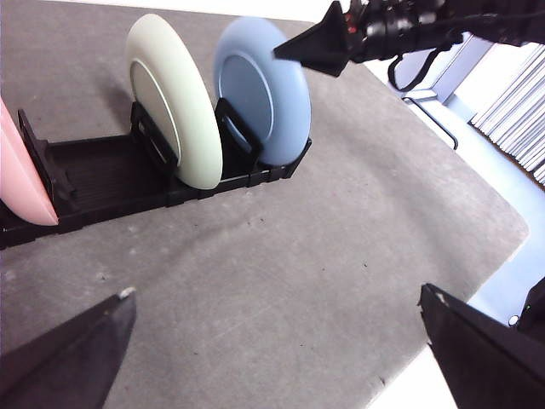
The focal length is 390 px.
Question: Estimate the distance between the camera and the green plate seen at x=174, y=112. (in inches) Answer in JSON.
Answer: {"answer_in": 14.4}

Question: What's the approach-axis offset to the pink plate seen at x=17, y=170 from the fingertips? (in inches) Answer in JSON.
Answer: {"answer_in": 6.6}

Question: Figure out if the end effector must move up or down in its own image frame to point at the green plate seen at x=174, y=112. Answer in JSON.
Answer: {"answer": "up"}

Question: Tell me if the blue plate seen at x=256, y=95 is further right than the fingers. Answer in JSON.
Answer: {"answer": false}

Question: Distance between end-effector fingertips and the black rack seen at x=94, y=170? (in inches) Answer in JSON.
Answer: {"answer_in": 16.6}

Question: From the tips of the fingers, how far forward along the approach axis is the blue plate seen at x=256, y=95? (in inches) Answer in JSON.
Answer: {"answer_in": 15.4}

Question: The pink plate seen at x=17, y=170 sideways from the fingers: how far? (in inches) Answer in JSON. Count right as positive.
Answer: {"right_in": -7.5}

